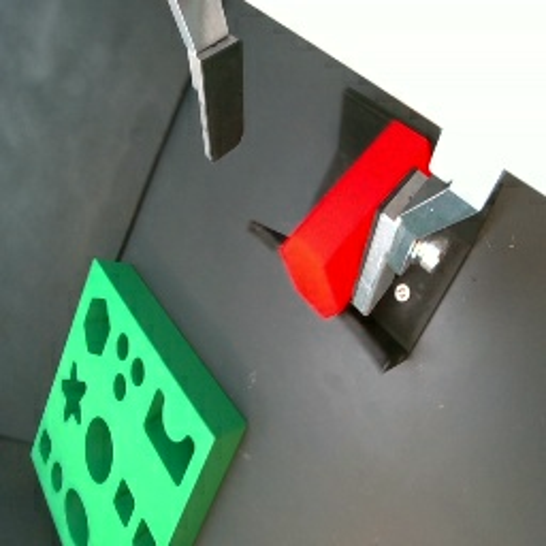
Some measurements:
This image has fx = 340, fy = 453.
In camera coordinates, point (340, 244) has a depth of 18.8 cm.
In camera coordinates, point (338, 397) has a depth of 27.7 cm.
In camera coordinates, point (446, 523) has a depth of 22.9 cm.
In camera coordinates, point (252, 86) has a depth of 34.6 cm.
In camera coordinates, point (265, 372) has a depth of 31.4 cm.
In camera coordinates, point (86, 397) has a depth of 37.9 cm.
